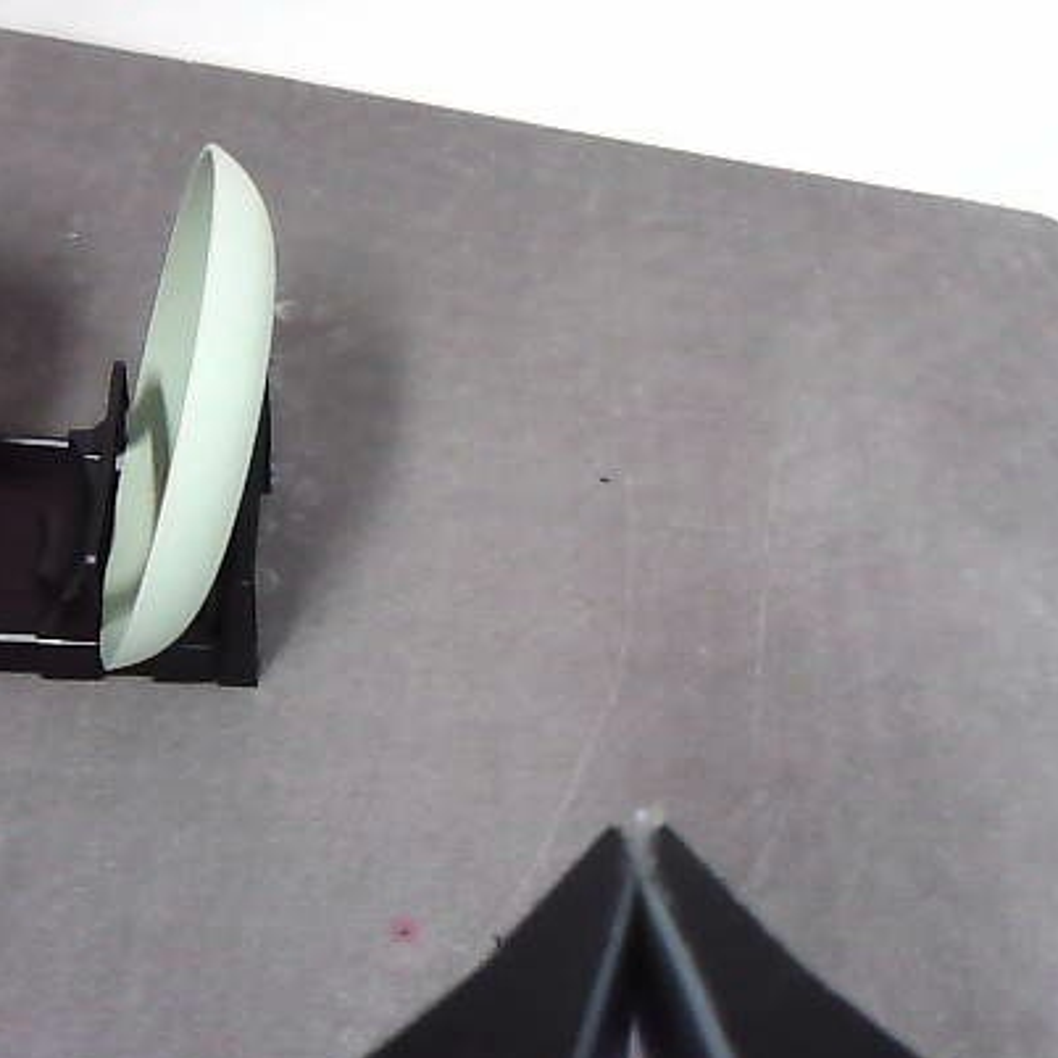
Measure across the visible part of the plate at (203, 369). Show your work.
Actual span ≈ 17.0 cm
Edge pixels: (145, 658), (243, 170)
Span in pixels = √((243 - 145)² + (658 - 170)²) = 498 px
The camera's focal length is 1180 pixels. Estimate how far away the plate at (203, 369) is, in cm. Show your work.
Distance = focal length × actual span / span in pixels = 1180 × 17.0 / 498 = 40.3 cm
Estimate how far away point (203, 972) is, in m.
0.45
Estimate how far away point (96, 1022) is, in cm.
43.4
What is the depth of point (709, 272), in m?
0.74
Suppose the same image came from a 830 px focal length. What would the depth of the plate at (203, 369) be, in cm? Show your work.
Distance = focal length × actual span / span in pixels = 830 × 17.0 / 498 = 28.3 cm
